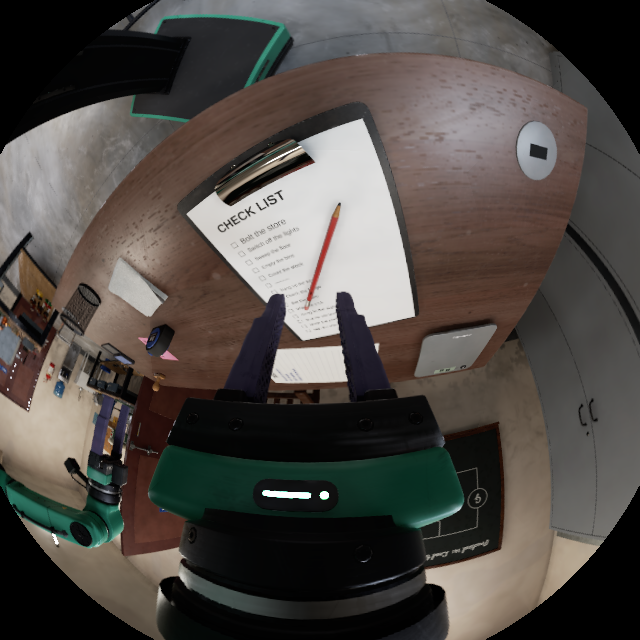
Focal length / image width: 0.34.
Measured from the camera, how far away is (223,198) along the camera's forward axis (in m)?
0.18

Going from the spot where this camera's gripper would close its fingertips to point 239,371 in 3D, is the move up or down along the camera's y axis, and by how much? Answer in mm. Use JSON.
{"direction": "down", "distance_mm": 36}

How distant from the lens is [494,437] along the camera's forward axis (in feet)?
3.79

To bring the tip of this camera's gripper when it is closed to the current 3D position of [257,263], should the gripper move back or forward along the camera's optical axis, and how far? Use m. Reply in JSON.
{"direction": "forward", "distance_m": 0.096}

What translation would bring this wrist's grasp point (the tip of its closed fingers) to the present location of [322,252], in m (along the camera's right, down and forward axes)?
(0.010, -0.064, 0.073)

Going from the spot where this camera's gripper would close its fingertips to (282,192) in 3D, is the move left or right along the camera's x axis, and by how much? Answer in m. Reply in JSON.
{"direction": "left", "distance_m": 0.030}

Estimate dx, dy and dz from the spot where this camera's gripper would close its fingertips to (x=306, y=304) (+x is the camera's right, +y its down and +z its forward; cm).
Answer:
(-1.3, -0.9, 15.0)

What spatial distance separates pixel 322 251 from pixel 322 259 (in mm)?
11

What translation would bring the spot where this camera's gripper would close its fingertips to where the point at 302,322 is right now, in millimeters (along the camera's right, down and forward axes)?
(-22, 18, 198)

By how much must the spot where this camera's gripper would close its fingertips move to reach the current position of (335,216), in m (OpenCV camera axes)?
(0.023, -0.091, 0.035)

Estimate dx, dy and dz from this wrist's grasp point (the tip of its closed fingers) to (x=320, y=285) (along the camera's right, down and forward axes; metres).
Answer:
(0.008, -0.033, 0.126)

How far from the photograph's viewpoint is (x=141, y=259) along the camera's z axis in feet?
0.83

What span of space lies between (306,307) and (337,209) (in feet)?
0.53

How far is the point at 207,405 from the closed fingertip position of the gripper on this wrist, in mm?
119

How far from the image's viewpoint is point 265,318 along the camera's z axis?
128 millimetres

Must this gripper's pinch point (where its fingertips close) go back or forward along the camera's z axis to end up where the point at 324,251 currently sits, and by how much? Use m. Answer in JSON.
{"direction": "forward", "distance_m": 0.072}

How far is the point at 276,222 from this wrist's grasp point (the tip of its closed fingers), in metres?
0.11

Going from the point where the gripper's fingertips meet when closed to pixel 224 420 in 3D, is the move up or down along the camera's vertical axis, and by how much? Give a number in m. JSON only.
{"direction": "down", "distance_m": 0.043}

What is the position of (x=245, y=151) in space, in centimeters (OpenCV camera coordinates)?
(-6.9, -15.6, 15.0)
